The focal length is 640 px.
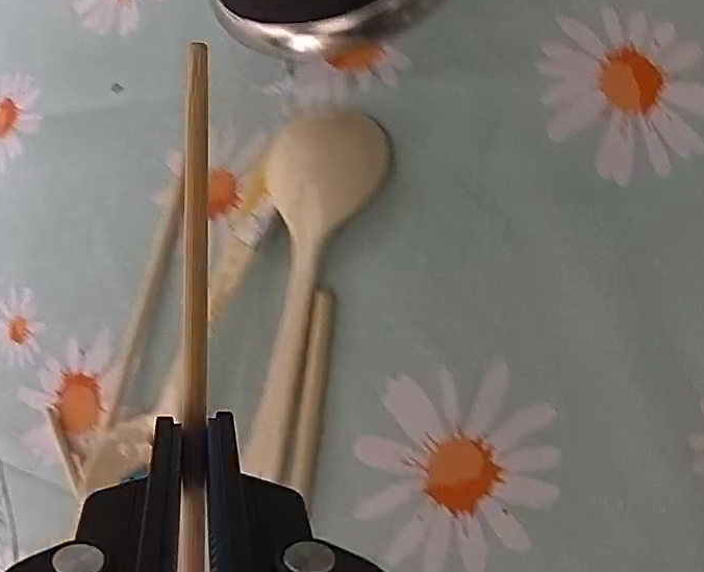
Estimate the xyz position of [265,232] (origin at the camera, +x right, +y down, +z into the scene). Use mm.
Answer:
(-31, -19, 224)

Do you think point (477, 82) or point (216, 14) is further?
point (216, 14)

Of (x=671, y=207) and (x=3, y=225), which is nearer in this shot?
(x=671, y=207)

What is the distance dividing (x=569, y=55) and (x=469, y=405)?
4.58 inches

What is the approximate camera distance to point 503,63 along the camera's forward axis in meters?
0.204

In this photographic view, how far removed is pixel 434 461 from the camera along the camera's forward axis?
0.193 m

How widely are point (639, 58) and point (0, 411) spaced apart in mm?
299

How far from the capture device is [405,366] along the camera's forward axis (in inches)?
7.91

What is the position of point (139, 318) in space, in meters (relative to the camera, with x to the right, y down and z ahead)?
(-0.082, 0.013, 0.238)

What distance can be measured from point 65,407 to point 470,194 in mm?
182

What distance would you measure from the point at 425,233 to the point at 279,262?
0.053 m

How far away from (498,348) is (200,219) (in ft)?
0.349

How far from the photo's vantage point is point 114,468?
8.97 inches

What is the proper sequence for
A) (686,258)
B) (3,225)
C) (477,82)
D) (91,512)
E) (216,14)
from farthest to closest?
(3,225), (216,14), (477,82), (686,258), (91,512)

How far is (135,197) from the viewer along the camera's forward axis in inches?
9.83

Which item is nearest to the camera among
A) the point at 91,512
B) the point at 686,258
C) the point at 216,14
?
the point at 91,512

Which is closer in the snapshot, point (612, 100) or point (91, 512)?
point (91, 512)

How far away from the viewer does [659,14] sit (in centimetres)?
18.5

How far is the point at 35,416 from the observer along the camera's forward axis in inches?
9.90

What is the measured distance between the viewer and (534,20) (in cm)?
20.1

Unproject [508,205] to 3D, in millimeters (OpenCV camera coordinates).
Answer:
(50, -25, 197)

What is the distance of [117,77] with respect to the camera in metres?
0.264

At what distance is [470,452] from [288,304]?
0.076 m
